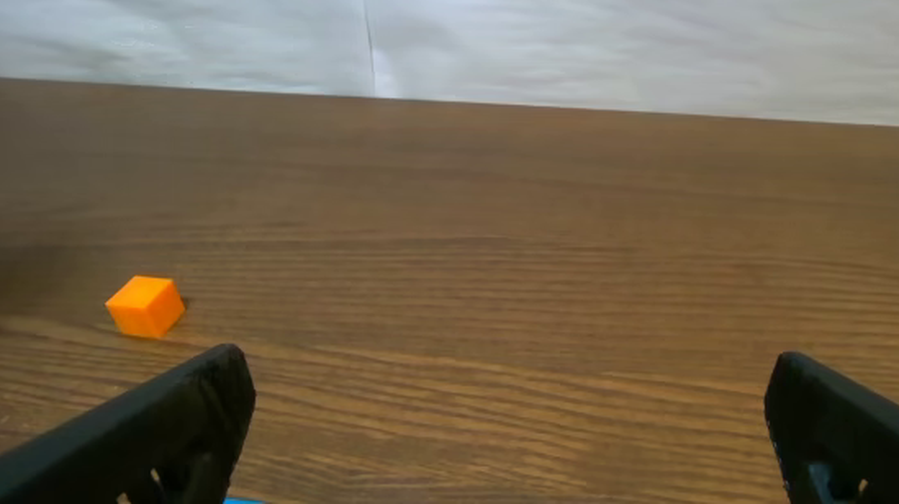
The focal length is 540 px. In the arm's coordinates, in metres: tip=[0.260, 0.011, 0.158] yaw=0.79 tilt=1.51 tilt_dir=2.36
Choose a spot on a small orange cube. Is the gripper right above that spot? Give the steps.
Small orange cube: pixel (144, 306)
Spot straight below the gripper: below the image
Gap right in the image ~ -0.218 m
Gap up in the image ~ 0.169 m
Image right, in the arm's axes = (cos(yaw), sin(yaw)) = (cos(0.79), sin(0.79)) = (0.704, 0.710)
Image up, in the arm's axes = (-sin(yaw), cos(yaw)) = (-0.710, 0.704)
Move = gap right * image right + gap up * image up = -0.218 * (0.704, 0.710) + 0.169 * (-0.710, 0.704) = (-0.273, -0.036) m
New position = tip + move = (0.260, 0.011) + (-0.273, -0.036) = (-0.013, -0.025) m
Distance to move = sqrt((-0.273)**2 + (-0.036)**2) = 0.275 m
Lined up (within 0.02 m)? 0.275 >= 0.02, so no
